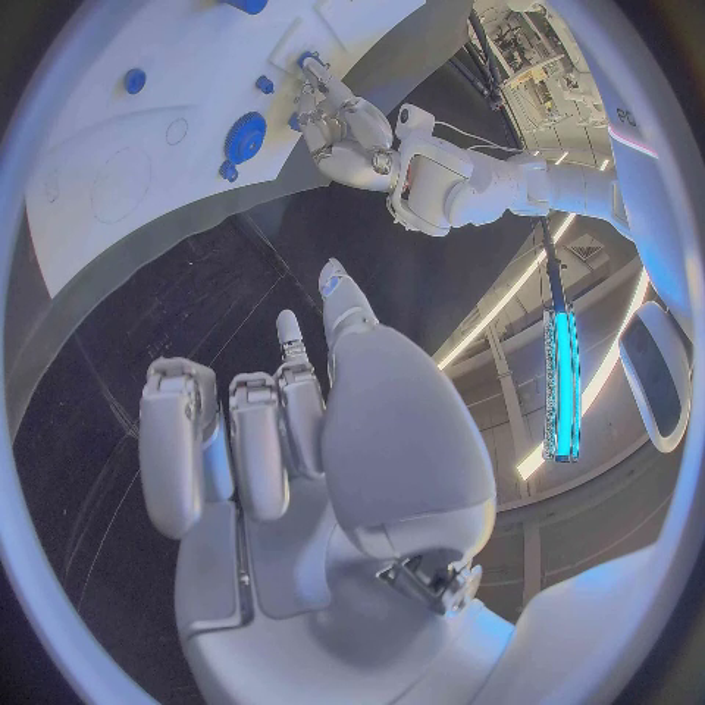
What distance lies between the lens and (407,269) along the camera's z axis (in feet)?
3.767

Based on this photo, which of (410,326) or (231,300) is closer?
(231,300)

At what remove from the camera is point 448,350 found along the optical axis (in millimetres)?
2590

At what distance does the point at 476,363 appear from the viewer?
2769mm

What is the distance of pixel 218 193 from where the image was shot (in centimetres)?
22.9

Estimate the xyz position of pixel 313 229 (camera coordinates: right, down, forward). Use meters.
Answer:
(-0.176, -0.543, 1.017)

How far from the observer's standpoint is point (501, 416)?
222.1 cm

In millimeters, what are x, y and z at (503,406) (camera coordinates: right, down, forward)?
(2179, 601, 2200)

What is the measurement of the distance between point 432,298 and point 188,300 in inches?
53.20

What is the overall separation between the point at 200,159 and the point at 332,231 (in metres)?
0.959

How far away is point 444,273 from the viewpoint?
1164mm

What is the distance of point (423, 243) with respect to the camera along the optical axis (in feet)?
3.536

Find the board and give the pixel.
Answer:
[147,162]

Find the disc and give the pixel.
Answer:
(244, 137)

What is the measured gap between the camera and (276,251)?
3.428ft

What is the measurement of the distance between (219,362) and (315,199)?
78.7cm

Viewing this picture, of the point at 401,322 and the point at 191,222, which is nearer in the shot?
the point at 191,222

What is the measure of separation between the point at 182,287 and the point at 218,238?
0.923ft

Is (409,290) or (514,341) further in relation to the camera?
(514,341)
